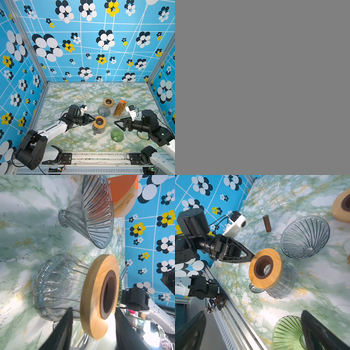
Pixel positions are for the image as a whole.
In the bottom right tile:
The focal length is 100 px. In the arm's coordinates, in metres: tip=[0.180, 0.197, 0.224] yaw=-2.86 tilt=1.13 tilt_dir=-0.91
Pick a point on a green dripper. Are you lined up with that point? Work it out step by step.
Green dripper: pixel (286, 332)
Spot straight below the gripper: (306, 318)
Gap right in the picture ~ -0.036 m
Gap up in the picture ~ -0.025 m
Picture right, in the arm's axes = (cos(yaw), sin(yaw)) = (cos(-2.86), sin(-2.86)) = (-0.961, -0.278)
Picture up, in the arm's axes = (-sin(yaw), cos(yaw)) = (0.278, -0.961)
Move = gap right * picture right + gap up * picture up = -0.036 * (-0.961, -0.278) + (-0.025) * (0.278, -0.961) = (0.028, 0.034) m
New position = tip + move = (0.180, 0.197) + (0.028, 0.034) = (0.208, 0.231) m
Length of the move = sqrt(0.028**2 + 0.034**2) = 0.044 m
Lined up (within 0.02 m)? 0.044 >= 0.02, so no
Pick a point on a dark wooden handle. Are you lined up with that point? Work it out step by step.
Dark wooden handle: pixel (267, 223)
Spot straight below the gripper: (306, 318)
Gap right in the picture ~ -0.046 m
Gap up in the picture ~ 0.294 m
Picture right, in the arm's axes = (cos(yaw), sin(yaw)) = (cos(-2.86), sin(-2.86)) = (-0.961, -0.278)
Picture up, in the arm's axes = (-sin(yaw), cos(yaw)) = (0.278, -0.961)
Move = gap right * picture right + gap up * picture up = -0.046 * (-0.961, -0.278) + 0.294 * (0.278, -0.961) = (0.126, -0.270) m
New position = tip + move = (0.180, 0.197) + (0.126, -0.270) = (0.306, -0.073) m
Length of the move = sqrt(0.126**2 + (-0.270)**2) = 0.298 m
Lined up (within 0.02 m)? 0.298 >= 0.02, so no
